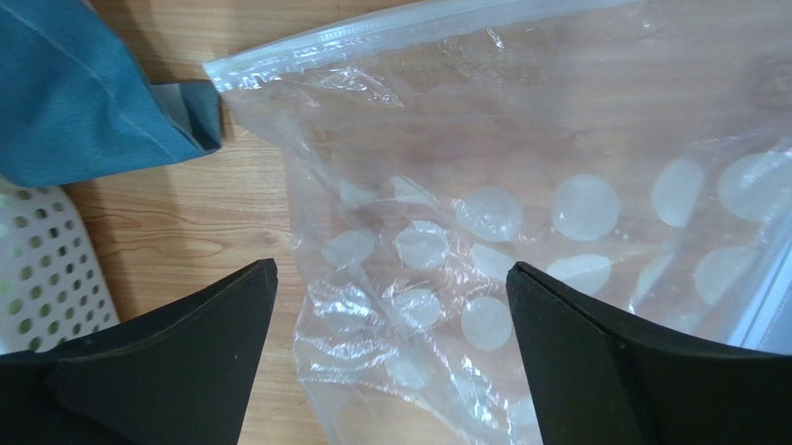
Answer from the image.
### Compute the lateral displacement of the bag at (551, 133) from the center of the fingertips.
Estimate: 76 millimeters right.

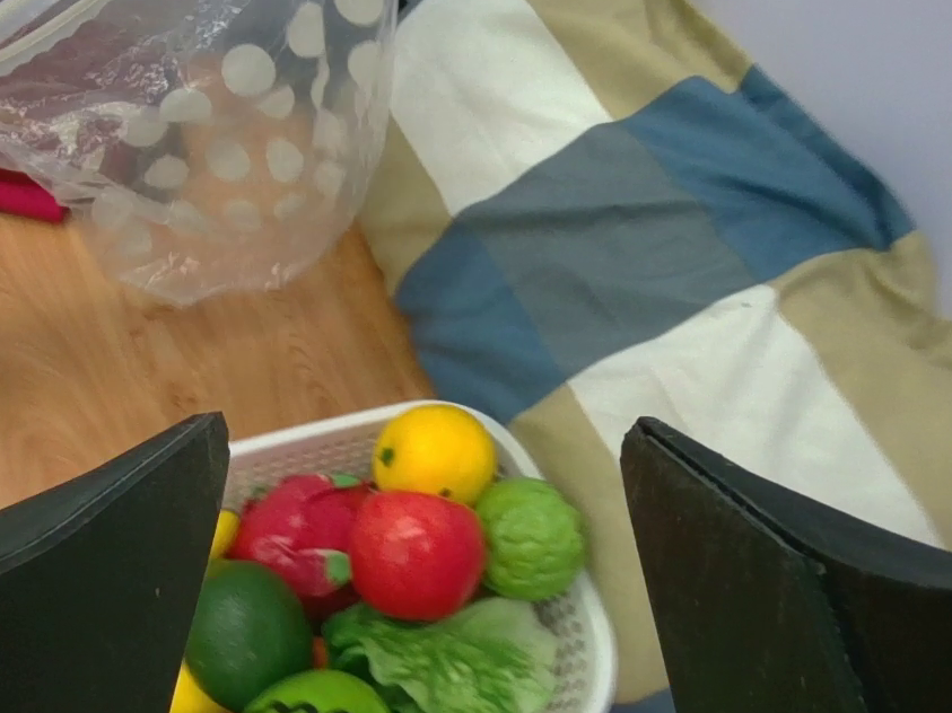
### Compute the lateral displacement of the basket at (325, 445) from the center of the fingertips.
Estimate: 67 millimeters left.

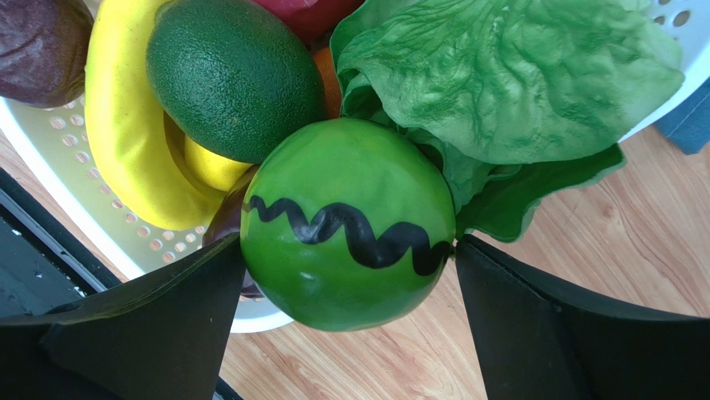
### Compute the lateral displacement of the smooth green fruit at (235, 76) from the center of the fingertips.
Estimate: 45 millimeters left.

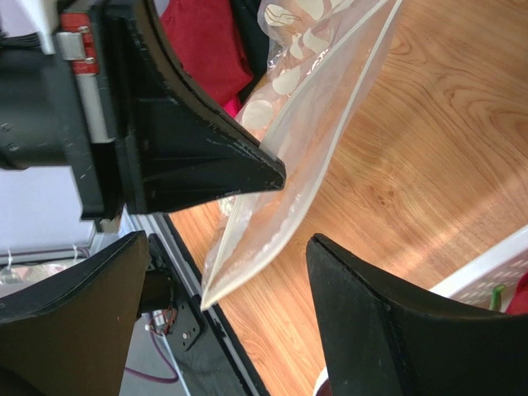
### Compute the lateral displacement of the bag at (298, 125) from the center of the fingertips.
Estimate: 39 millimeters right.

